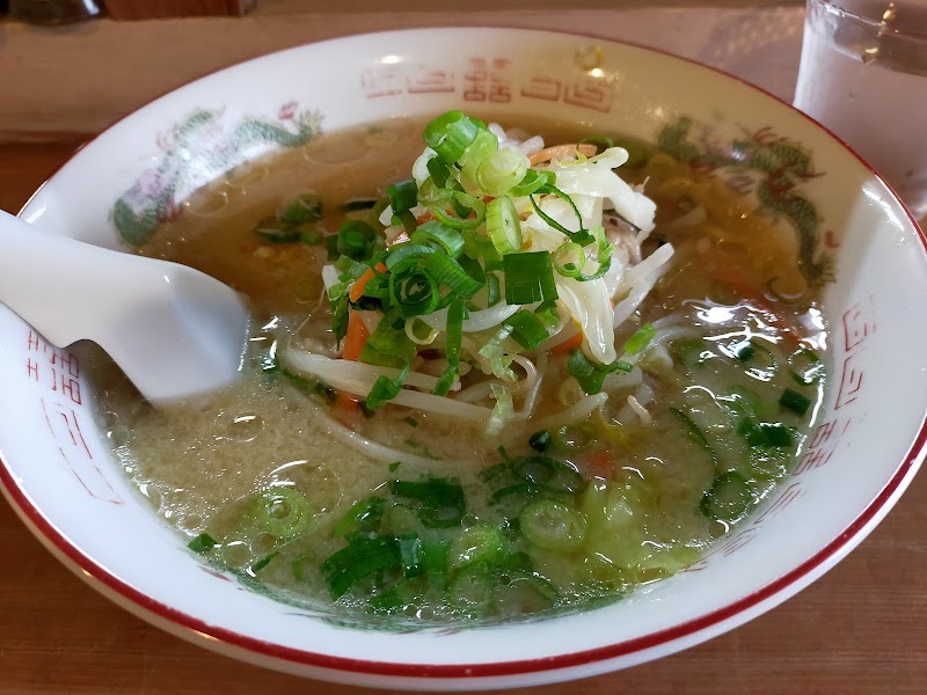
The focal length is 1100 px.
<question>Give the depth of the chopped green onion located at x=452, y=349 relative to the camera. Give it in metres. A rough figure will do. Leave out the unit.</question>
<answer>0.26</answer>
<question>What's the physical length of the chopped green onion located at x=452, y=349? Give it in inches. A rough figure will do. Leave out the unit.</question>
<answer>1</answer>
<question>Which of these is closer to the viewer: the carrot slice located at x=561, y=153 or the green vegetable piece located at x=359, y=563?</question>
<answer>green vegetable piece</answer>
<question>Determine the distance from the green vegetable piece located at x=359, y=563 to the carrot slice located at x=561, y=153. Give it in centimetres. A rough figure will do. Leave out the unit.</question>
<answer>13</answer>
